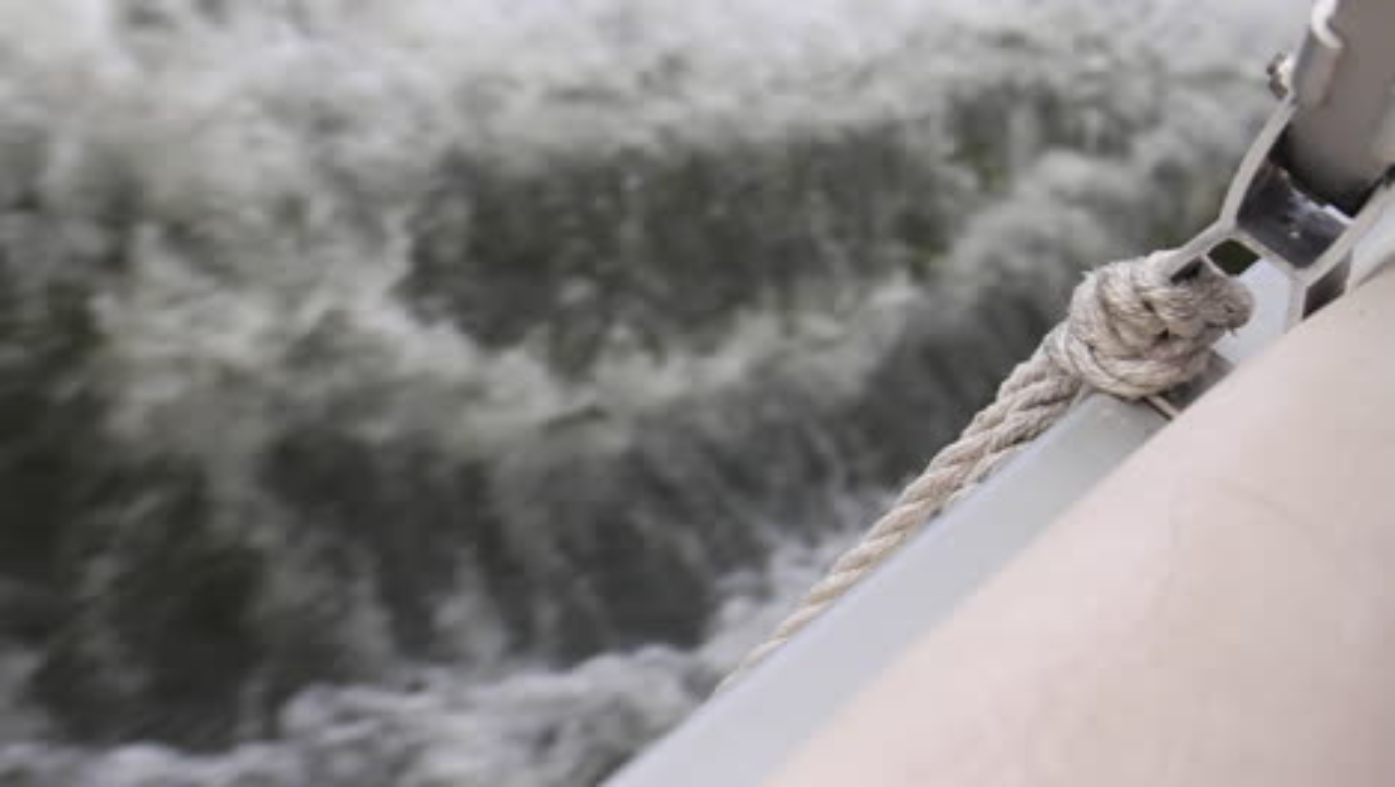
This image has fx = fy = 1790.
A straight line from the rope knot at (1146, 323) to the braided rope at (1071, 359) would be 2.5 cm long.
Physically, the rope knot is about 5.6 cm in length.
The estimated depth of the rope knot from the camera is 48.1 cm.
